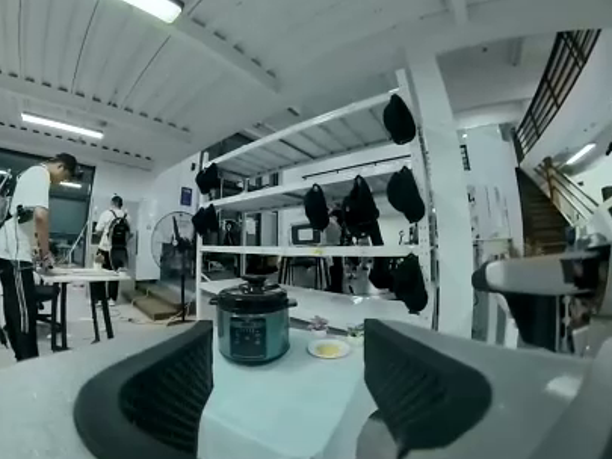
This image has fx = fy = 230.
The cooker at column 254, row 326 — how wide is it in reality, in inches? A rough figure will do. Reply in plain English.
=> From the image, the width of the cooker at column 254, row 326 is estimated at 9 in.
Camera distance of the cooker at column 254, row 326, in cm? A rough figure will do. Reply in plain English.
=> Along the camera's viewing axis, the cooker at column 254, row 326 is 64 cm out.
